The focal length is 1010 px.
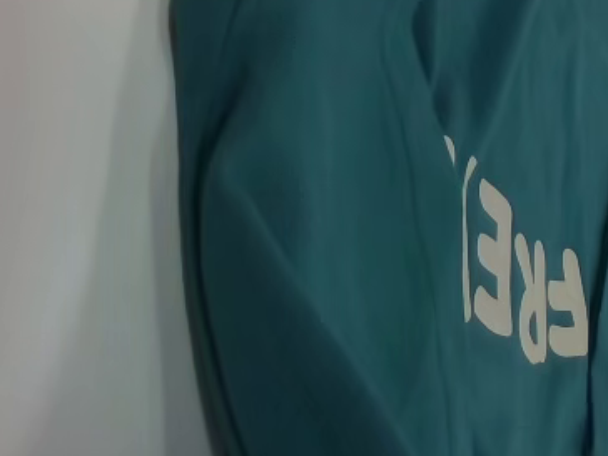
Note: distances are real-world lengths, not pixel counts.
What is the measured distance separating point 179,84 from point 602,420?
286 millimetres

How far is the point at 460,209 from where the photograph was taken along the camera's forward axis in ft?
0.997

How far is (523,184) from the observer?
0.403 metres

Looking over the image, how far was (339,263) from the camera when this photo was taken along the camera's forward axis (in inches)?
9.88

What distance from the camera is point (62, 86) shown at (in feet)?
0.632

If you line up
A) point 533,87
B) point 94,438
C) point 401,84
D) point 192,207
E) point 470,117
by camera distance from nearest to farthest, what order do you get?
1. point 94,438
2. point 192,207
3. point 401,84
4. point 470,117
5. point 533,87

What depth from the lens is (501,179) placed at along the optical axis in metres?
0.381

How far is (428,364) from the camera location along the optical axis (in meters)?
0.283

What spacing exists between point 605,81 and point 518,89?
135mm

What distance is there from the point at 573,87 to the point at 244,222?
29.5cm

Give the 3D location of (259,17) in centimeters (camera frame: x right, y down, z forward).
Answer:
(-0.9, -4.4, 22.1)

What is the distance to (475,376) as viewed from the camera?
1.102 feet

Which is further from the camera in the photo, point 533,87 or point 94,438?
point 533,87

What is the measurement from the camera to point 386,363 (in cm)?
27.0

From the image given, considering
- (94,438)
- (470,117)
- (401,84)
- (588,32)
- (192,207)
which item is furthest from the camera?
(588,32)

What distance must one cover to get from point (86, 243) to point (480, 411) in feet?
0.588

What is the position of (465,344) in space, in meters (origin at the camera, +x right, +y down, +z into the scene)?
(0.049, 0.036, 0.306)

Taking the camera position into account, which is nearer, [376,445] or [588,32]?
[376,445]

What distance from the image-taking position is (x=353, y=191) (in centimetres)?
26.2

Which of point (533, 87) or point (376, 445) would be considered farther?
point (533, 87)

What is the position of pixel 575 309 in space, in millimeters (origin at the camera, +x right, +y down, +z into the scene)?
(118, 35, 436)

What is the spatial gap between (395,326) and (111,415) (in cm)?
10.1

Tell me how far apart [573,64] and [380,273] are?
0.244 meters
